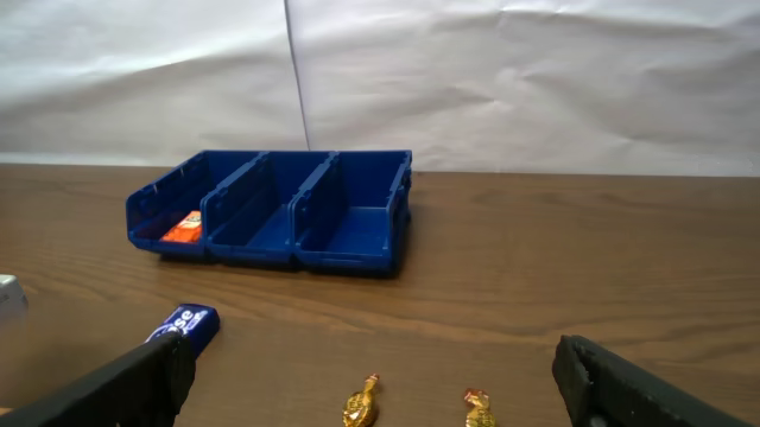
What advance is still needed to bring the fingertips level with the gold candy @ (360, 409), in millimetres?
92 millimetres
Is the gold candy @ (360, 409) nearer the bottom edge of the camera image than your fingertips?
yes
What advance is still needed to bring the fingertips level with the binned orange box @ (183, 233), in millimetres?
302 millimetres
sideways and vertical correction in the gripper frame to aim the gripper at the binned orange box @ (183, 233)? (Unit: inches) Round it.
left: 9 inches / down: 6 inches
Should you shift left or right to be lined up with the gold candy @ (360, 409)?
left
